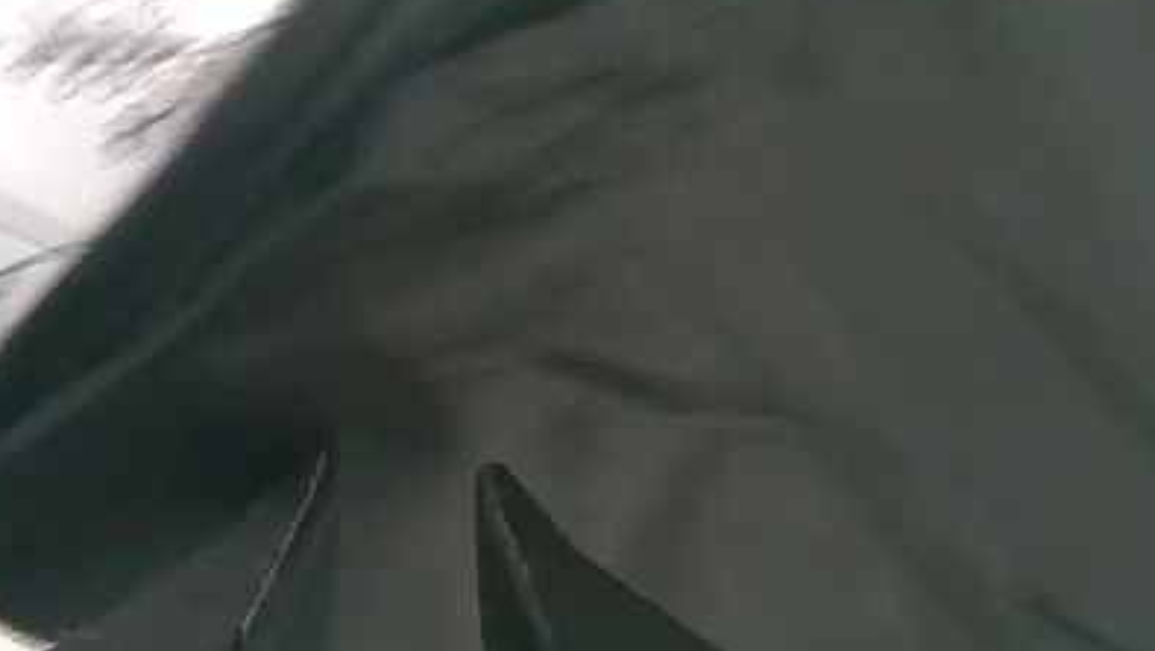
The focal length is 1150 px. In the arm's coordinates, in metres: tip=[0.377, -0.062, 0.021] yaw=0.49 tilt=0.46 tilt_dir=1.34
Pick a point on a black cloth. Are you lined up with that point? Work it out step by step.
Black cloth: at (816, 145)
Where the gripper would land: (383, 451)
Error right in the picture ~ 0.058 m
Error up in the picture ~ 0.038 m
Picture right, in the arm's axes = (cos(yaw), sin(yaw)) = (cos(0.49), sin(0.49)) = (0.882, 0.471)
Picture up, in the arm's axes = (-sin(yaw), cos(yaw)) = (-0.471, 0.882)
Move = error right * picture right + error up * picture up = 0.058 * (0.882, 0.471) + 0.038 * (-0.471, 0.882) = (0.033, 0.061) m
Goal = tip + move = (0.377, -0.062) + (0.033, 0.061) = (0.410, -0.001) m
Length of the move = sqrt(0.033**2 + 0.061**2) = 0.069 m
Lined up (within 0.02 m)? 0.069 >= 0.02, so no
